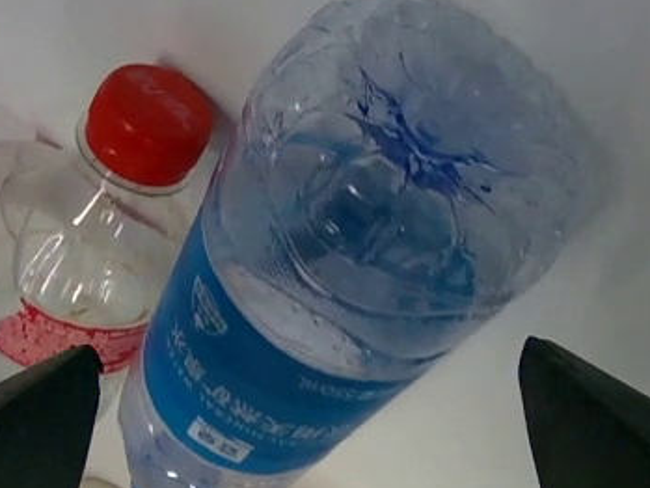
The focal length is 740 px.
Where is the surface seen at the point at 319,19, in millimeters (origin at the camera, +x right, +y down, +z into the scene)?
(-1, -50, 167)

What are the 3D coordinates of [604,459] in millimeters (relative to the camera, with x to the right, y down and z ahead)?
(40, 31, 104)

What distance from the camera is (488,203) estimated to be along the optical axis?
0.424ft

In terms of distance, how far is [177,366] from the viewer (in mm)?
169

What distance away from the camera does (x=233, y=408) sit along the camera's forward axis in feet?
0.53

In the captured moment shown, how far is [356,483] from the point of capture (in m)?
0.29

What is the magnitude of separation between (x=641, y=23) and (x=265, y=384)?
10.0 cm

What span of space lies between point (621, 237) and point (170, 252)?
0.405ft

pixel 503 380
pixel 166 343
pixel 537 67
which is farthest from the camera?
pixel 503 380

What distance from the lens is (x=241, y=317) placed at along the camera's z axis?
142mm

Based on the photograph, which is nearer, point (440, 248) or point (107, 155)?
point (440, 248)

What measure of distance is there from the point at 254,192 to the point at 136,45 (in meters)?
0.09

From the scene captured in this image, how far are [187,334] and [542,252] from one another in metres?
0.09

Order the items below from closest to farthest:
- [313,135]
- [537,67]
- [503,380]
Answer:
[313,135], [537,67], [503,380]

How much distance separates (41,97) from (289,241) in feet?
0.46

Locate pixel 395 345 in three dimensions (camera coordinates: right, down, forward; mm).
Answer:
(13, 19, 140)

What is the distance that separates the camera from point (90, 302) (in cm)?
20.3

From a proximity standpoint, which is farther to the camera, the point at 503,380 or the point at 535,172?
the point at 503,380

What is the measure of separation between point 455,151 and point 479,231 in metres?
0.01

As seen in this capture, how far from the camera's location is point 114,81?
18.3 centimetres

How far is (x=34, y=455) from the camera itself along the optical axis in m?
0.12

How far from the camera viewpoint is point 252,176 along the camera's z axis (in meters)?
0.14

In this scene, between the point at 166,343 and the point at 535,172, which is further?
the point at 166,343
